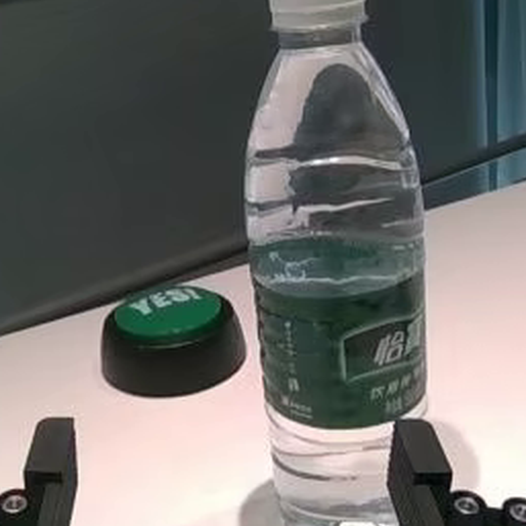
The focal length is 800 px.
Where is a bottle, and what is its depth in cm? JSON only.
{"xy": [332, 185], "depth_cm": 27.0}
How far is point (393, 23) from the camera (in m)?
1.337
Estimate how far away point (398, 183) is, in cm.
27.1
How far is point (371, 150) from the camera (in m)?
0.268
